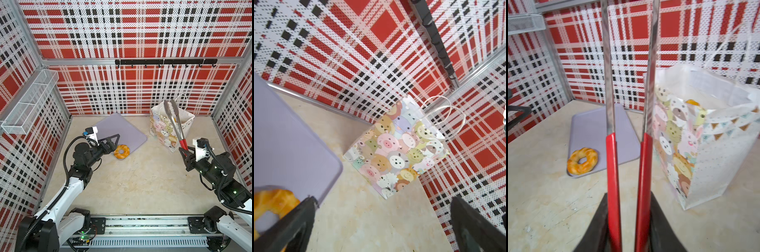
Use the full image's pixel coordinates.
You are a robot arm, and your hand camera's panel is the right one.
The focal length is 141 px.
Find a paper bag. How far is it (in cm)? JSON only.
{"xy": [707, 140], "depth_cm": 22.9}
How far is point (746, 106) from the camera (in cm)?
20.2
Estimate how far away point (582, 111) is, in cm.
78.5
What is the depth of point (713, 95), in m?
0.316
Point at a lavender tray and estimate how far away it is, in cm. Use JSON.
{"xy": [594, 122], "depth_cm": 68.7}
